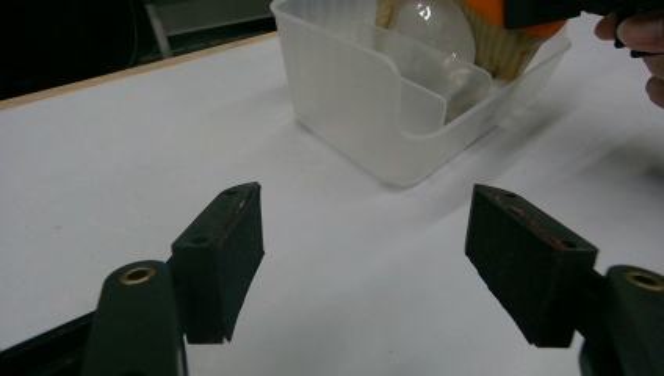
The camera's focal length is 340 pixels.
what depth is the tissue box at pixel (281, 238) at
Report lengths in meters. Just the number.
Not in this picture.
I want to know how far the tub at pixel (353, 101) is from the camera. Report lengths in meters. Just the number.
0.213
What's the as-the-crow-flies distance from the spot at pixel (506, 88) to the spot at pixel (144, 19) in meters? Just the number.
1.654
